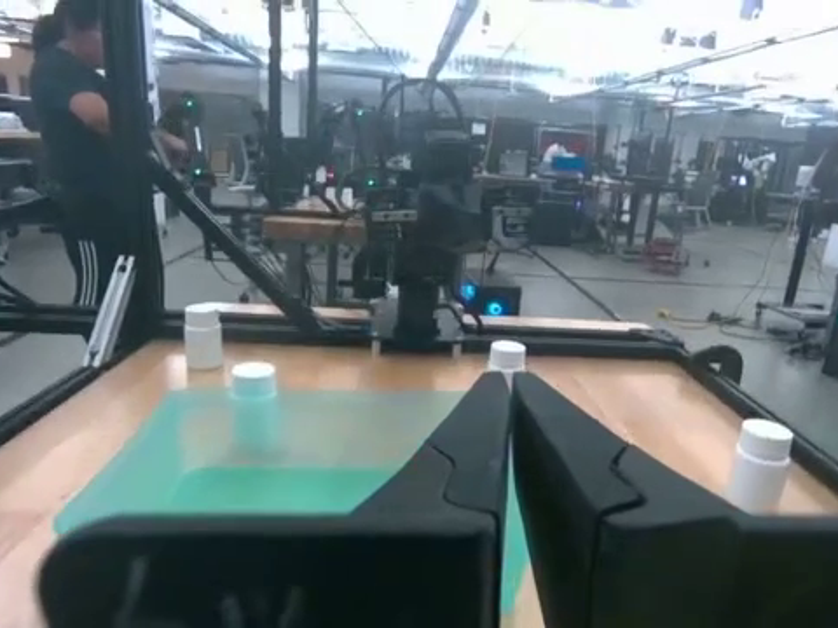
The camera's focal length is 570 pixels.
**Question:** How far past the fingertips, in the pointing direction, is the cap located at (767, 436) in centimetres?
**Answer:** Still 28.0 centimeters.

**Question:** From the tips of the fingers, how far forward along the approach axis is the bottle located at (760, 471) in centimetres?
**Answer:** About 27.0 centimeters, forward only.

**Question:** What vertical offset, in the gripper frame, lies between the bottle located at (760, 471) and the gripper's approach axis in centimetres?
**Answer:** About 20.8 centimeters down.

**Question:** is the cap located at (767, 436) on the gripper's right side
Write 1 for yes and 0 for no.
**Answer:** 1

